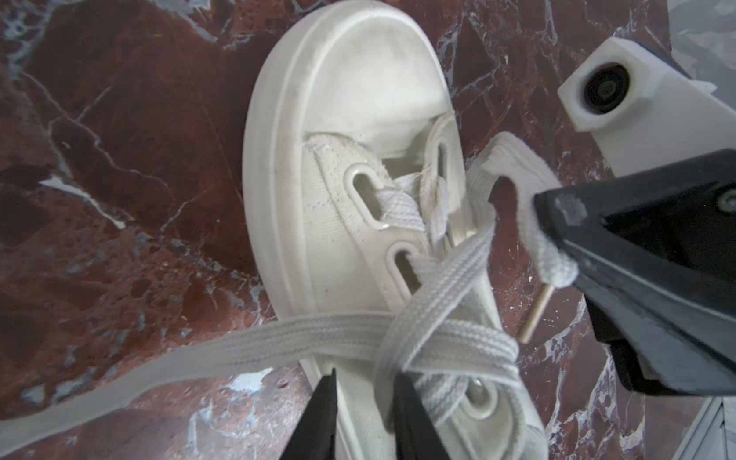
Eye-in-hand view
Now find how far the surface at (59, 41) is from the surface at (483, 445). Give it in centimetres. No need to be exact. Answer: 19 centimetres.
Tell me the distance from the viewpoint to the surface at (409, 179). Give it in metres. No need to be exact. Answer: 0.11 metres.
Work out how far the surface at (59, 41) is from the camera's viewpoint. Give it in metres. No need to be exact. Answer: 0.10 metres.
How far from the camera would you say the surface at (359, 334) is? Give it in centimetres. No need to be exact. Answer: 9 centimetres.
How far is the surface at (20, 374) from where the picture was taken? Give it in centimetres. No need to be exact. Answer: 10 centimetres.
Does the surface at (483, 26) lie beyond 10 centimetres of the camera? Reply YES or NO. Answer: YES.
